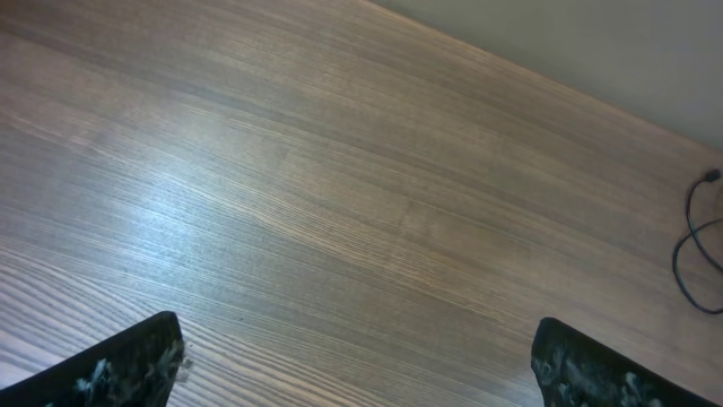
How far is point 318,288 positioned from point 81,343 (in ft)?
0.777

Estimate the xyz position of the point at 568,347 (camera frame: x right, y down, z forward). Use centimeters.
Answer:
(4.6, 3.2, 8.1)

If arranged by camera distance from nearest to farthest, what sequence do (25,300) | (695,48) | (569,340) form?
(569,340), (25,300), (695,48)

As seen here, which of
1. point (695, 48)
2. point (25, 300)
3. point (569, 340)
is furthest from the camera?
point (695, 48)

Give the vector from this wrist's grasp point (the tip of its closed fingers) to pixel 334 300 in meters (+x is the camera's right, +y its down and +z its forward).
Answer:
(-0.030, 0.074, 0.315)

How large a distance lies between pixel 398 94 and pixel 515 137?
18.0 cm

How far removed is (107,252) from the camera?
0.387 metres

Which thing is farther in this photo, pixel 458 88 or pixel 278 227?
pixel 458 88

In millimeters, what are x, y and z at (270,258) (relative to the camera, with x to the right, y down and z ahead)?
(-104, 61, 413)

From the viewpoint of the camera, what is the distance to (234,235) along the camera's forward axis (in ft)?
1.361

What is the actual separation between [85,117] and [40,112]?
0.048 metres

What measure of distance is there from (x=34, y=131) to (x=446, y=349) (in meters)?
0.532

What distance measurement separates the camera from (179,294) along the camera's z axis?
1.264ft

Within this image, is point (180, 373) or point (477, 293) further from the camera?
point (477, 293)

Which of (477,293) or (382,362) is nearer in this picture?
(382,362)

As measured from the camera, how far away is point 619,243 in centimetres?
49.7

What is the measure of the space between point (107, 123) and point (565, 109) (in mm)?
630

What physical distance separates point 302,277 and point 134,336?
1.119 feet

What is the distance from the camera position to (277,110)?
1.562ft

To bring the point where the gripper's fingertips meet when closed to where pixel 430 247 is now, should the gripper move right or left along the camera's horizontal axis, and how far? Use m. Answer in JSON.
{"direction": "right", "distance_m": 0.085}

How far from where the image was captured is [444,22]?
562 millimetres

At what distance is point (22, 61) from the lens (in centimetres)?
43.9

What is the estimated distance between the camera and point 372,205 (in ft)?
1.494

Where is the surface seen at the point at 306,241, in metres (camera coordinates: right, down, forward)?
(-0.065, 0.043, 0.427)

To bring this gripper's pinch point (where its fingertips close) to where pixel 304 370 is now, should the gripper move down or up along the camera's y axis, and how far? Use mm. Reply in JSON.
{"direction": "down", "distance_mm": 140}

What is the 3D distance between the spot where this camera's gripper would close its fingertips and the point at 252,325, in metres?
0.329

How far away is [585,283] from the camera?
470mm
